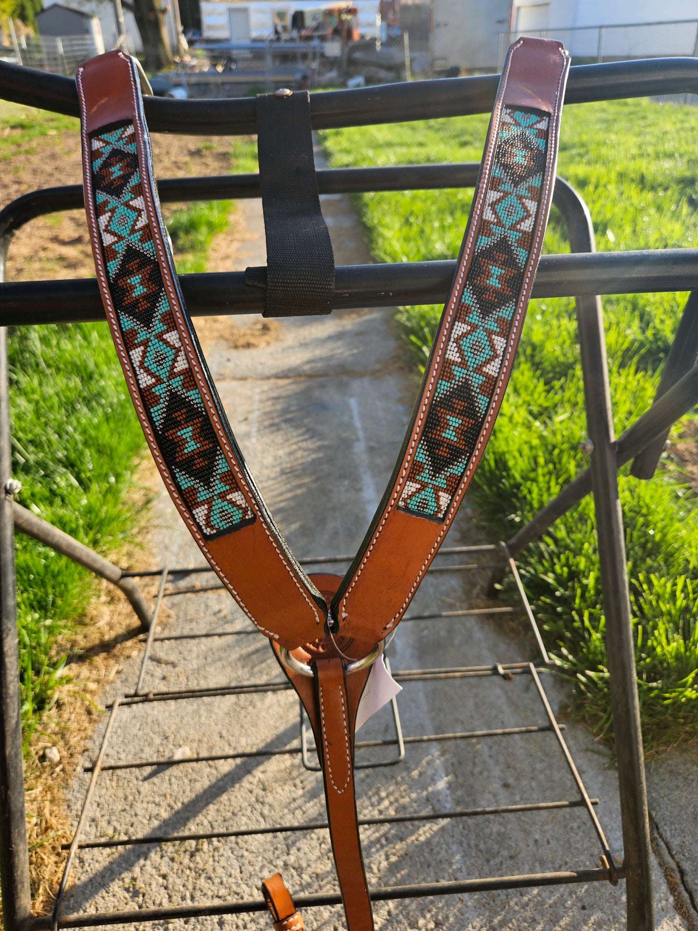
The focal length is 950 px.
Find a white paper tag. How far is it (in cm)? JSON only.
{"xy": [376, 692], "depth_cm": 63.7}
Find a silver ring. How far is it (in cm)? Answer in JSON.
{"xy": [308, 669], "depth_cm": 59.9}
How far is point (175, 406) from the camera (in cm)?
54.0
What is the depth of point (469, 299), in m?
0.543
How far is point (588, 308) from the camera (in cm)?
75.9
